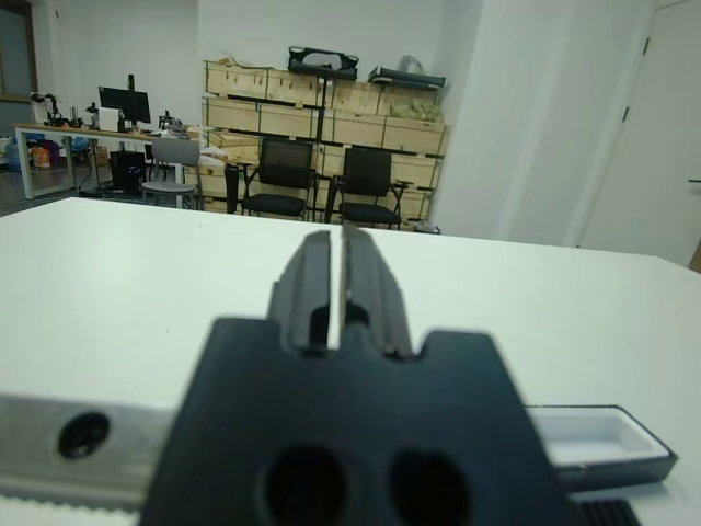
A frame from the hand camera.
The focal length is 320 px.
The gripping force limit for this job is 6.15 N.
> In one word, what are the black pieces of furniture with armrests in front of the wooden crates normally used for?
Sitting
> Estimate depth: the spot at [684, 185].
1.76m
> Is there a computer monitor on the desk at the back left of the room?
Yes, a dark monitor stands on that desk.
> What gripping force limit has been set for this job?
6.15 N
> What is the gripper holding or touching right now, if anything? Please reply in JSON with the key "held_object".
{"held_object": null}
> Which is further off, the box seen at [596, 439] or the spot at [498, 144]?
the spot at [498, 144]
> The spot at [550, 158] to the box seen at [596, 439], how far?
2.70m
